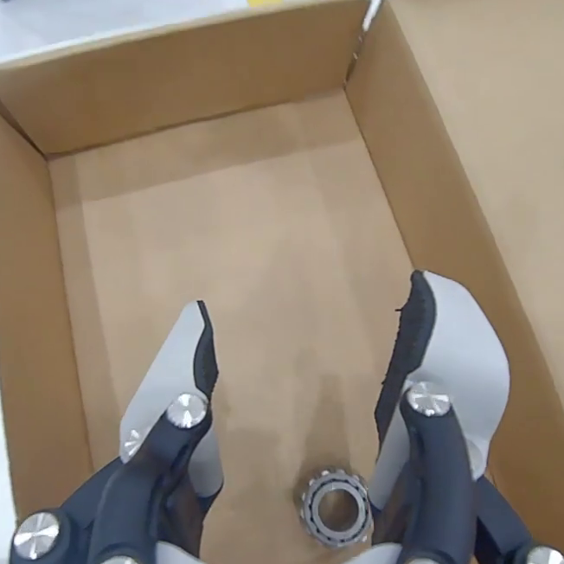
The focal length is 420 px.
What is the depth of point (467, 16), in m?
0.200
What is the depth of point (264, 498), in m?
0.208
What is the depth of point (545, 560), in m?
0.068
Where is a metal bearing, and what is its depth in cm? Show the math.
Position in the image: (334, 515)
Edges: (325, 470), (344, 546)
Size in pixels = √((344 - 325)² + (546 - 470)²) = 78 px
Actual size ≈ 3.5 cm
Depth = focal length × actual size / size in pixels = 420 × 3.5 / 78 = 18.8 cm
